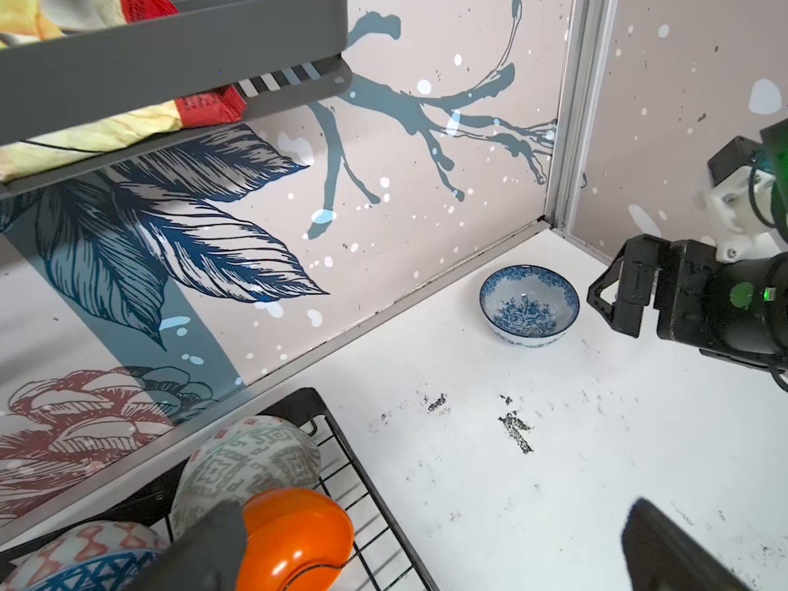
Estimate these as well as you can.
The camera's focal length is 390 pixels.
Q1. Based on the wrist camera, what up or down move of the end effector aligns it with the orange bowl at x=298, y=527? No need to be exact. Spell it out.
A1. down: one hundred ninety-four millimetres

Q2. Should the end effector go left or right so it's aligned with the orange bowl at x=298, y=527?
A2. left

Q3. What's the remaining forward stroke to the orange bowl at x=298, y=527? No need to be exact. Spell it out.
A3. one hundred twenty-seven millimetres

